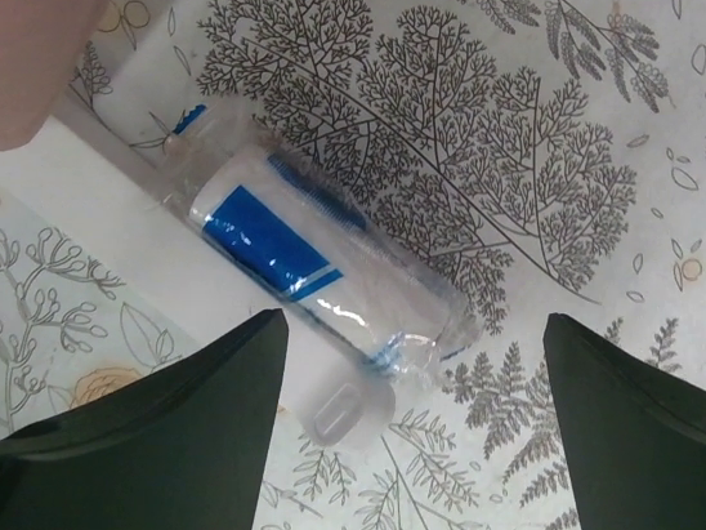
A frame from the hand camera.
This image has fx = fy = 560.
Query: Taking pixel (298, 285) as the closer one, how much farther is pixel (148, 338)?
Result: From the viewpoint, pixel (148, 338) is farther than pixel (298, 285) by approximately 4.4 centimetres.
Query: Check whether pixel (522, 356) lies at a greater depth than pixel (49, 71). True or false?
Result: true
Query: how far is it pixel (298, 285) to pixel (231, 103)
Result: The 3D distance between pixel (298, 285) and pixel (231, 103) comes to 6.7 centimetres.
Query: What depth would a depth sensor at the camera report for pixel (503, 289)?
Result: The range from the camera to pixel (503, 289) is 19.1 centimetres.
Query: Where along the depth axis is pixel (375, 59), counting from the camera?
Result: The camera depth at pixel (375, 59) is 17.8 centimetres.
